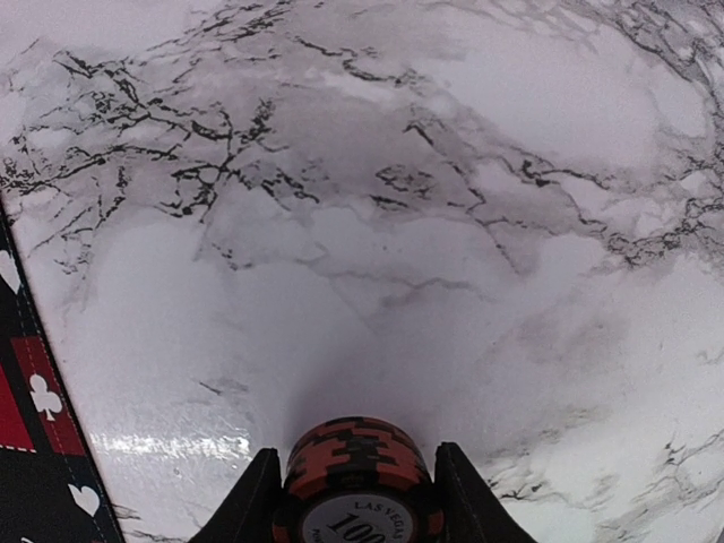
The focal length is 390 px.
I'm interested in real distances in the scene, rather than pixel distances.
point [610, 215] distance from point [389, 55]:
3.1 inches
point [389, 55] camera depth:
3.6 inches
point [666, 337] observed depth:
4.1 inches
Distance (point [657, 458], point [666, 337]):
2.2 inches
point [610, 215] depth value:
3.9 inches
